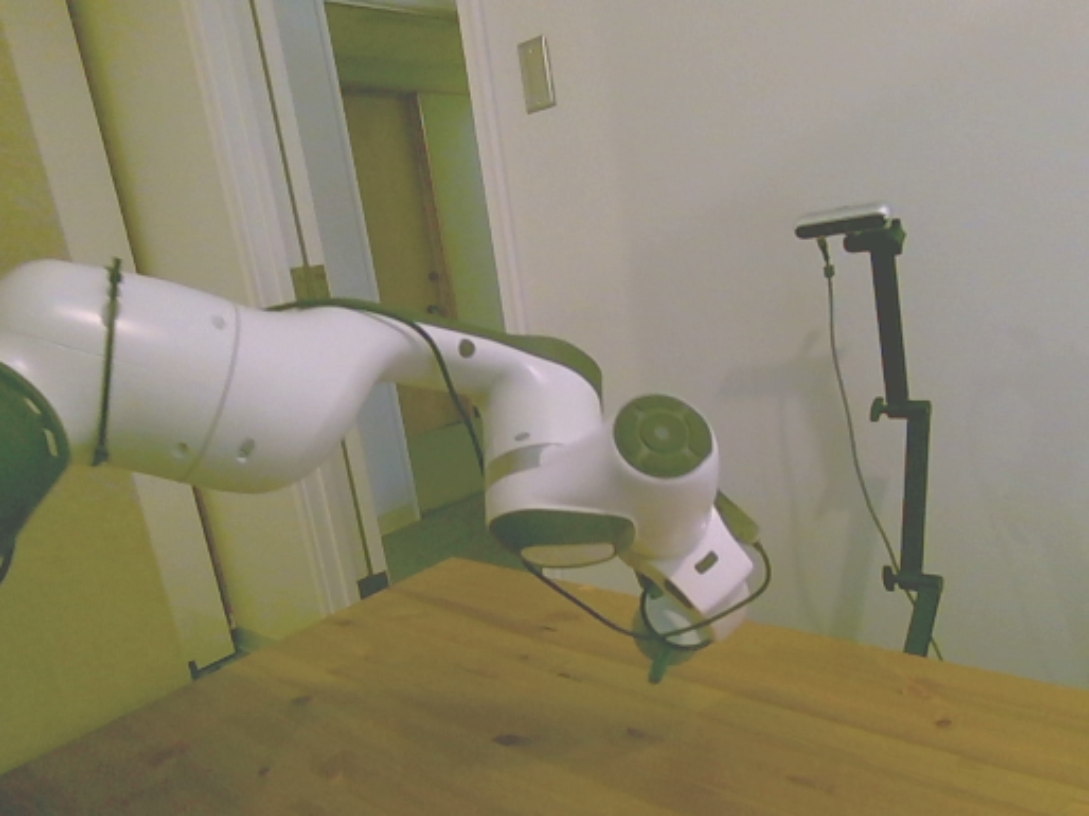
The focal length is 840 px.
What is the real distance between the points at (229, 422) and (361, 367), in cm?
8.9
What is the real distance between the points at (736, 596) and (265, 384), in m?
0.43
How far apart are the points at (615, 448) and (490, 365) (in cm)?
12.1
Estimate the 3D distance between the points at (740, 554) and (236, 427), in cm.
41.5
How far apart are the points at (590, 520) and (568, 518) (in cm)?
1.5
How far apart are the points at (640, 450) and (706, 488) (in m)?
0.06
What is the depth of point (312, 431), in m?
0.47
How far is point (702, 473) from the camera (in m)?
0.58
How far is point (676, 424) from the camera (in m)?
0.58
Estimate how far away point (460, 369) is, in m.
0.61
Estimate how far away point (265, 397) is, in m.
0.45
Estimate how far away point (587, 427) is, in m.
0.64
